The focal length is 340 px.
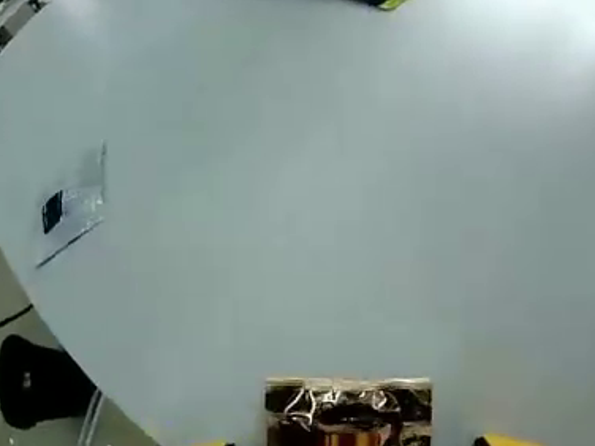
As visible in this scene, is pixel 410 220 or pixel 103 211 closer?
pixel 410 220

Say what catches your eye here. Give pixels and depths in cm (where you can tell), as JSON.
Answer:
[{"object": "small clear card", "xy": [73, 204]}, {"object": "large white round table", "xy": [350, 193], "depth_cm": 14.3}]

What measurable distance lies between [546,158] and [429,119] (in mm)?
66

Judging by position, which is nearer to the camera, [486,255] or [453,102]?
[486,255]

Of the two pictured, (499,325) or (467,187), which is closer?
(499,325)

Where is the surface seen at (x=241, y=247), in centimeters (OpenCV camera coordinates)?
(-2.4, 1.0, 14.1)

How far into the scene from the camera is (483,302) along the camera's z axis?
115 millimetres

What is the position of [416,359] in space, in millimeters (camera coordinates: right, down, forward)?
(44, 50, 111)

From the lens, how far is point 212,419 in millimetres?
114

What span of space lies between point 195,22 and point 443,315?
271mm

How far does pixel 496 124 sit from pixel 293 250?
4.85 inches

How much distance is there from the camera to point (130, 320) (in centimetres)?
13.6

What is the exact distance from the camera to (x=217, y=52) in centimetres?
20.2

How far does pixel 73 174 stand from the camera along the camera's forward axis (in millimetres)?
183

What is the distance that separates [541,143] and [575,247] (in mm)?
60

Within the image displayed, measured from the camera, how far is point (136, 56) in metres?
0.23

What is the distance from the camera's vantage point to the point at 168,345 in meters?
0.13

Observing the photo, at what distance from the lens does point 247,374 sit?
119 mm
